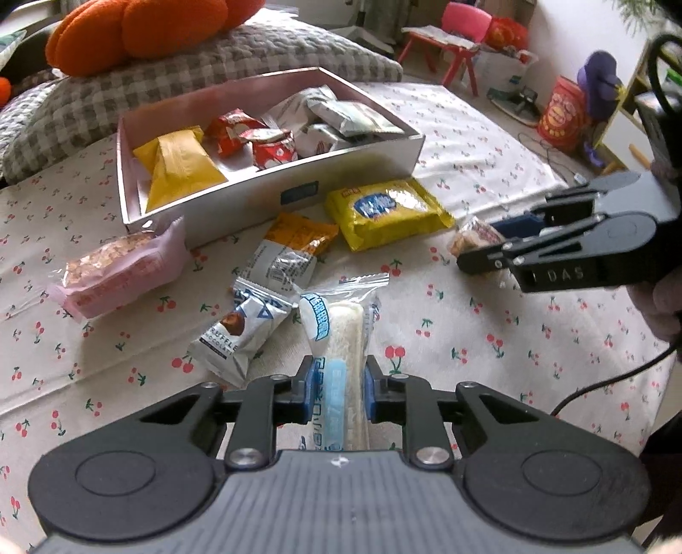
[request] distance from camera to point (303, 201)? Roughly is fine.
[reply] The photo places point (303, 201) at a depth of 24 cm.
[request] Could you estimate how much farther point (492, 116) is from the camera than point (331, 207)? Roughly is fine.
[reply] Compared with point (331, 207), point (492, 116) is farther from the lens by 98 cm.
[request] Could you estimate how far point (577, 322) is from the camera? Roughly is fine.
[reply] Point (577, 322) sits 22 cm from the camera.
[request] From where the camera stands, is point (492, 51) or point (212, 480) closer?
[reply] In this photo, of point (492, 51) and point (212, 480), the one closer to the camera is point (212, 480).
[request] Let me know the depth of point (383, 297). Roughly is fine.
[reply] From where the picture was taken, point (383, 297) is about 21 cm away.
